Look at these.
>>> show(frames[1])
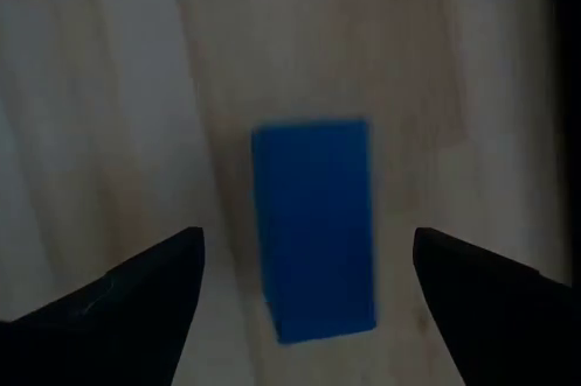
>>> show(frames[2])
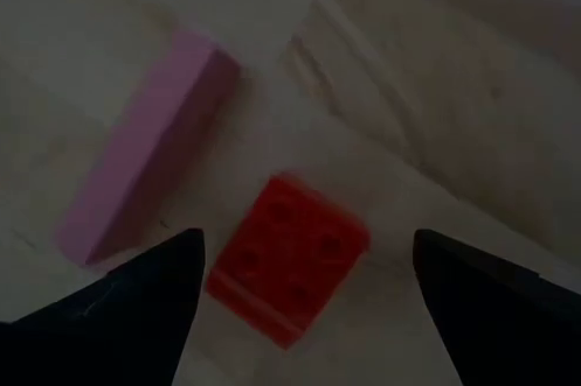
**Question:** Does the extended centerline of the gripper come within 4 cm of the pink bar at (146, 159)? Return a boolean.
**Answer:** False

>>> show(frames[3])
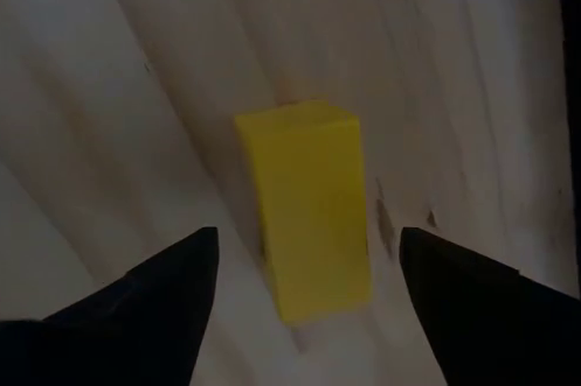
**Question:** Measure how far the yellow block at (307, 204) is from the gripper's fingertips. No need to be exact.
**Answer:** 2 cm.

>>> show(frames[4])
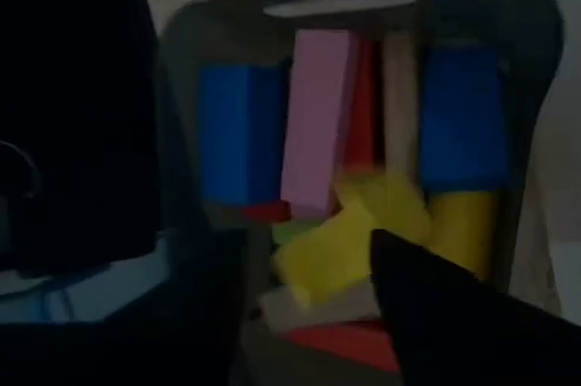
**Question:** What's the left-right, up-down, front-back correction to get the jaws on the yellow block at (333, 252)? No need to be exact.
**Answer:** Right: 1 cm, down: 3 cm and forward: 4 cm.

